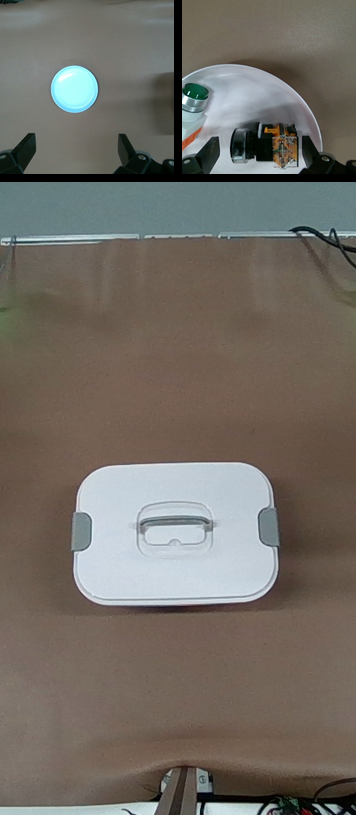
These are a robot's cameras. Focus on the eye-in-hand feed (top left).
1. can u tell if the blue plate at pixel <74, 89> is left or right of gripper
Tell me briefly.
To grasp the blue plate at pixel <74, 89>, the jaws have to slide left.
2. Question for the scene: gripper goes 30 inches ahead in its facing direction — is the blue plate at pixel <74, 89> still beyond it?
No.
